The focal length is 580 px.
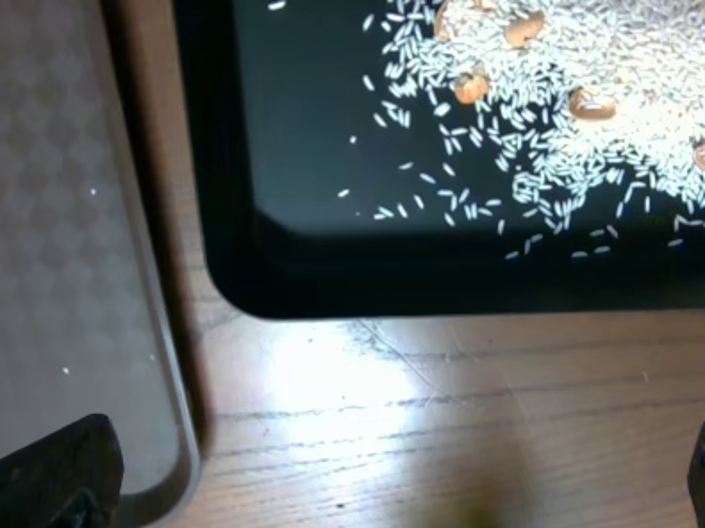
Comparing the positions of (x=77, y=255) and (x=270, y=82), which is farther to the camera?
(x=77, y=255)

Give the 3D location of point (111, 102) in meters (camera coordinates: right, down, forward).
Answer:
(-0.098, -0.066, 0.244)

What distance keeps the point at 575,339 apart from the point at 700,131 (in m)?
0.10

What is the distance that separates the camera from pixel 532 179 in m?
0.24

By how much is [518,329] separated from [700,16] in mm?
149

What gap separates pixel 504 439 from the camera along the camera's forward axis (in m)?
0.28

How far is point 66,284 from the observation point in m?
0.27

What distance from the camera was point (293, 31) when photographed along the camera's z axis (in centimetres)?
23.2

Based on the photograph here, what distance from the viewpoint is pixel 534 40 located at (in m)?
0.22

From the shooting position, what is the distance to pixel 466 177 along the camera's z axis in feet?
0.80

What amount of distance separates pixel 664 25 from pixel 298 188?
0.527ft

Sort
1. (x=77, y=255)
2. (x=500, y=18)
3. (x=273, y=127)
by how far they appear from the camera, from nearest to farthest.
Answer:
(x=500, y=18) < (x=273, y=127) < (x=77, y=255)

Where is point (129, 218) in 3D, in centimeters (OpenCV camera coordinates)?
(-9.7, -2.0, 26.1)

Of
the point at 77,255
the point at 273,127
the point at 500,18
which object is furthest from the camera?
the point at 77,255

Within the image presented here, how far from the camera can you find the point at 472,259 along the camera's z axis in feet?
0.83

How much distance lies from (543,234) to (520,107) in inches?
2.18

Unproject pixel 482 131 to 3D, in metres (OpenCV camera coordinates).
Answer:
(0.054, -0.055, 0.236)

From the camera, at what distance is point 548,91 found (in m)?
0.23

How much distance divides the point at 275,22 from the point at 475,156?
97mm

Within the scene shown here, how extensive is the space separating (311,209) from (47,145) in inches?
4.51

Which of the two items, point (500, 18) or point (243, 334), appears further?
point (243, 334)

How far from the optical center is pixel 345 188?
24.9 centimetres
